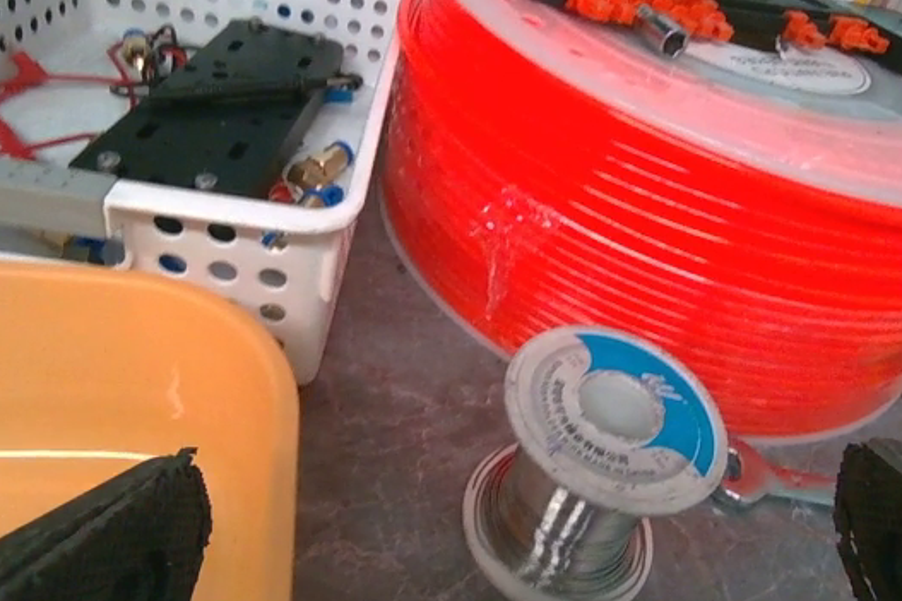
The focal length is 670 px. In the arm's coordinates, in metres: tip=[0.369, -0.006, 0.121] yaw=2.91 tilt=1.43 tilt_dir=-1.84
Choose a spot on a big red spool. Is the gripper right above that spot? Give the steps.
Big red spool: pixel (707, 206)
Where the gripper would land: below the picture
Gap right in the picture ≈ 0.067 m
Gap up in the picture ≈ 0.118 m
Picture right, in the arm's axes = (cos(yaw), sin(yaw)) = (cos(2.91), sin(2.91)) = (-0.973, 0.230)
Picture up, in the arm's axes = (-sin(yaw), cos(yaw)) = (-0.230, -0.973)
Move = gap right × picture right + gap up × picture up = 0.067 × (-0.973, 0.230) + 0.118 × (-0.230, -0.973) = (-0.092, -0.099) m
Goal = tip + move = (0.369, -0.006) + (-0.092, -0.099) = (0.277, -0.105) m
Distance to move = √((-0.092)² + (-0.099)²) = 0.135 m
Lined up (within 0.02 m)? 0.135 ≥ 0.02, so no
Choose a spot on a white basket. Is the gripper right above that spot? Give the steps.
White basket: pixel (237, 249)
Where the gripper would land: below the picture
Gap right in the picture ≈ -0.069 m
Gap up in the picture ≈ 0.096 m
Picture right, in the arm's axes = (cos(yaw), sin(yaw)) = (cos(2.91), sin(2.91)) = (-0.973, 0.230)
Picture up, in the arm's axes = (-sin(yaw), cos(yaw)) = (-0.230, -0.973)
Move = gap right × picture right + gap up × picture up = -0.069 × (-0.973, 0.230) + 0.096 × (-0.230, -0.973) = (0.045, -0.109) m
Goal = tip + move = (0.369, -0.006) + (0.045, -0.109) = (0.414, -0.115) m
Distance to move = √(0.045² + (-0.109)²) = 0.118 m
Lined up (within 0.02 m)? 0.118 ≥ 0.02, so no
